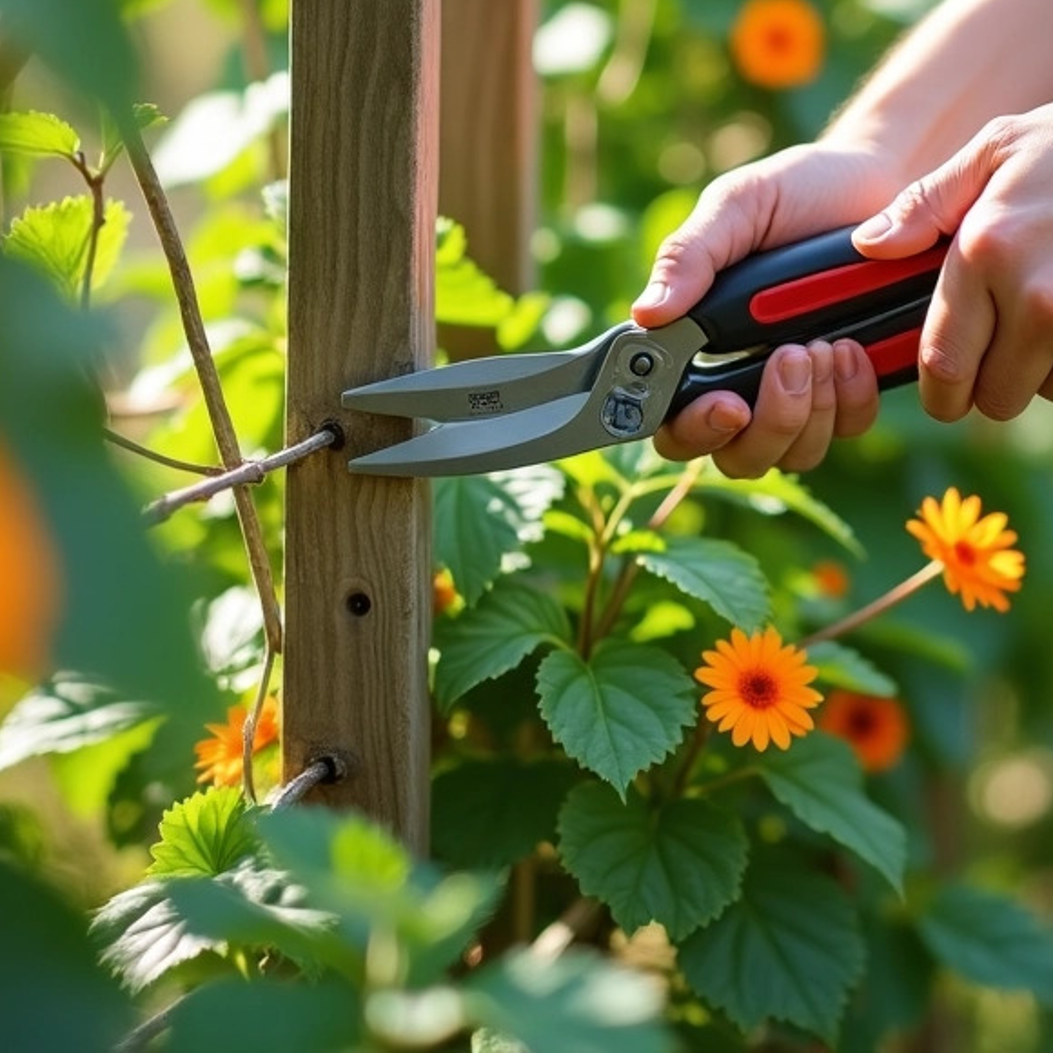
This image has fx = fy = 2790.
lens-to-pruning shears distance (inches) = 32.2
